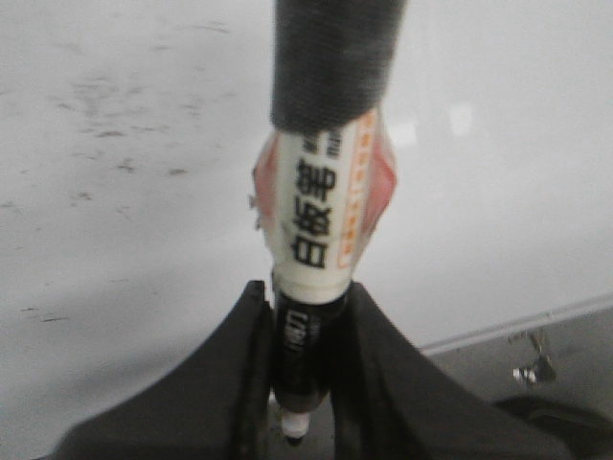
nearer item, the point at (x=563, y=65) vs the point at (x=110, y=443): the point at (x=110, y=443)
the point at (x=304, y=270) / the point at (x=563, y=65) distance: 17.6 cm
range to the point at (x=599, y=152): 24.8 cm
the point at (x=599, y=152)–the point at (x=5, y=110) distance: 27.1 cm
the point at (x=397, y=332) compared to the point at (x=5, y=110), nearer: the point at (x=397, y=332)
